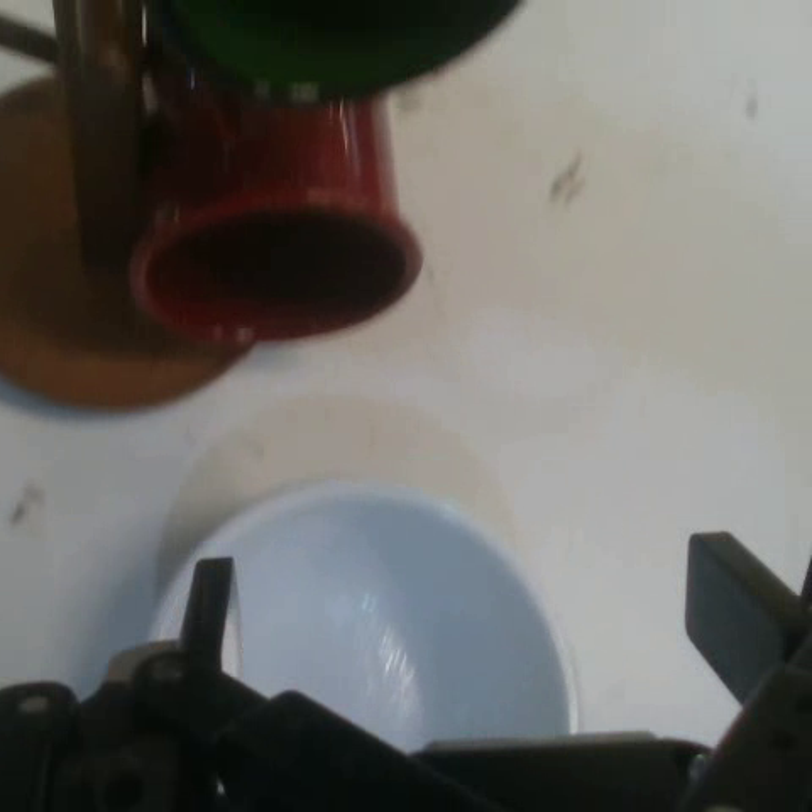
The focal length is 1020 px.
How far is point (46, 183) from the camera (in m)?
0.41
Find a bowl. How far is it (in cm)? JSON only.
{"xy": [381, 608], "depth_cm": 38.5}
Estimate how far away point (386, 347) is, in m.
0.42
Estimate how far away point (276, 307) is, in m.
0.38
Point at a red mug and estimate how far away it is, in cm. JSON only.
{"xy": [276, 237], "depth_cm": 38.1}
